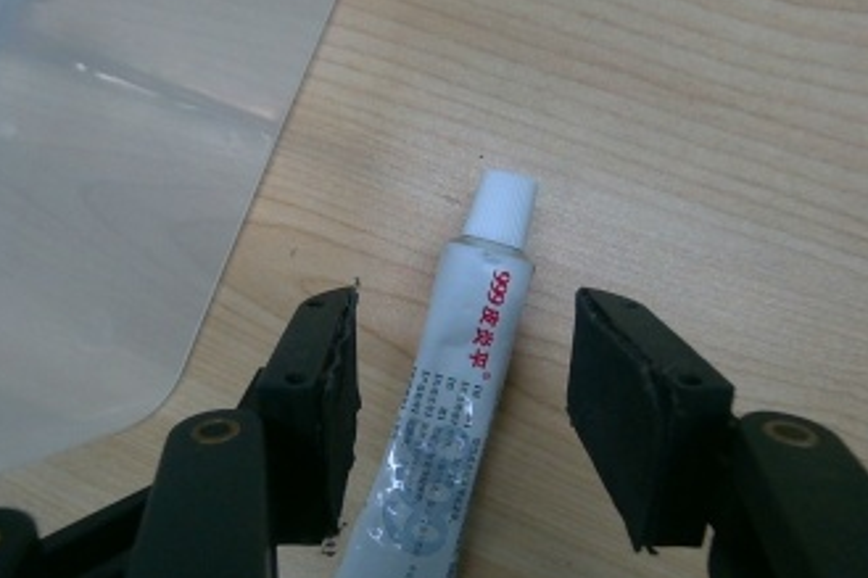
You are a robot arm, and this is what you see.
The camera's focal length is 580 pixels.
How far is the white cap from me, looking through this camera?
0.135 m

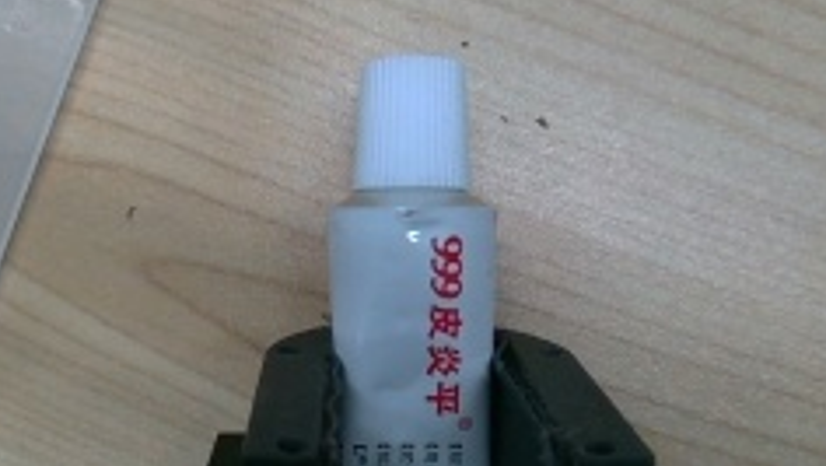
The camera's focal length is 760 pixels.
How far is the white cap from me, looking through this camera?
0.083 m

